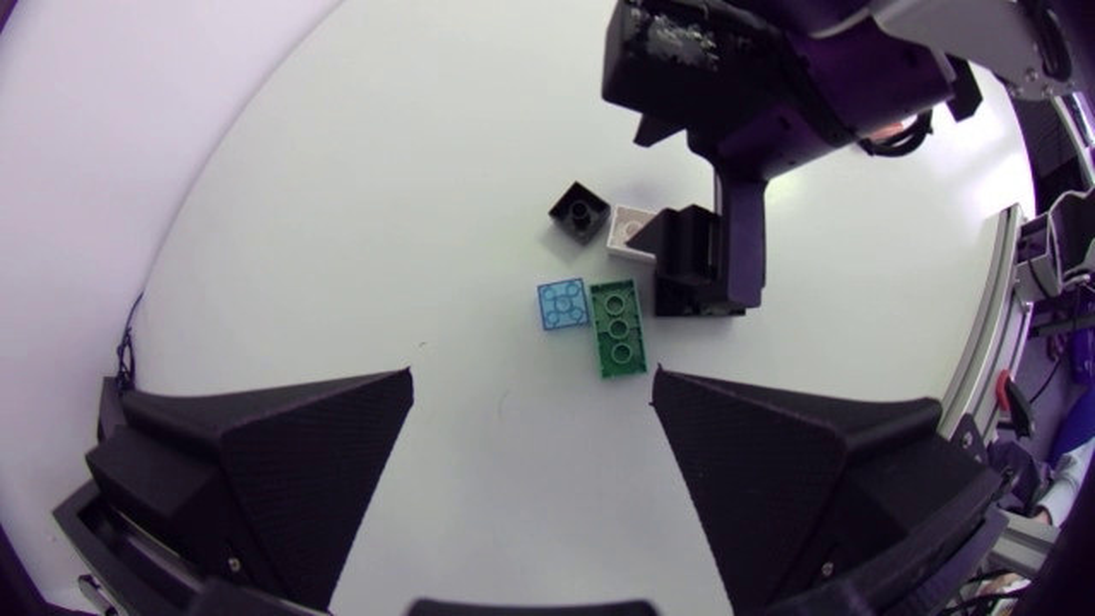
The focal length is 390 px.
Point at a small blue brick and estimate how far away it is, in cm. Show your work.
Location: (565, 308)
Endpoints: (541, 308), (585, 300)
Span in pixels = sqrt((585 - 541)**2 + (308 - 300)**2) = 45 px
True span ~ 3.0 cm
Distance = focal length * true span / span in pixels = 390 * 3.0 / 45 = 26.0 cm
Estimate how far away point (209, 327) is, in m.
0.367
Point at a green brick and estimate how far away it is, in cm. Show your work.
Location: (618, 319)
Endpoints: (594, 331), (640, 326)
Span in pixels = sqrt((640 - 594)**2 + (331 - 326)**2) = 46 px
True span ~ 3.0 cm
Distance = focal length * true span / span in pixels = 390 * 3.0 / 46 = 25.4 cm
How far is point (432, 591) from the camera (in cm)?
25.5
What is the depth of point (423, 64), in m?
0.354
